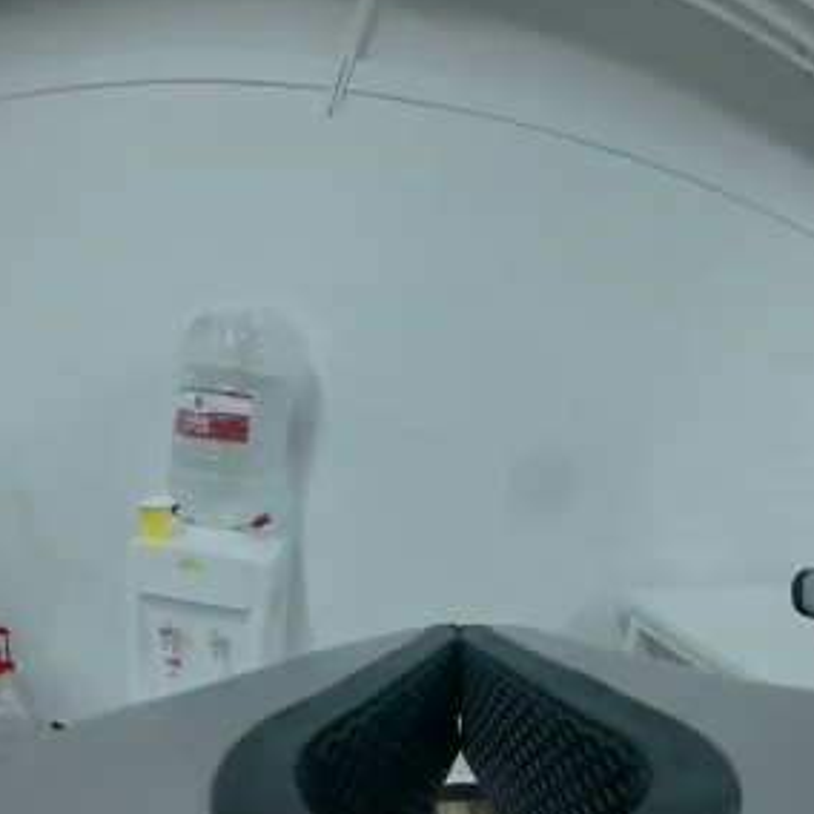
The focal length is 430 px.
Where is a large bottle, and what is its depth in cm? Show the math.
Position in the image: (247, 356)
Endpoints: (175, 412), (289, 425)
Apparent size = √((289 - 175)² + (425 - 412)²) = 115 px
True size ≈ 24.2 cm
Distance from the camera = focal length · true size / apparent size = 430 · 24.2 / 115 = 90.5 cm
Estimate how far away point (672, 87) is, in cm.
135.4
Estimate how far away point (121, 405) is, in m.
1.001
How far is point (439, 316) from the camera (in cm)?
115.0
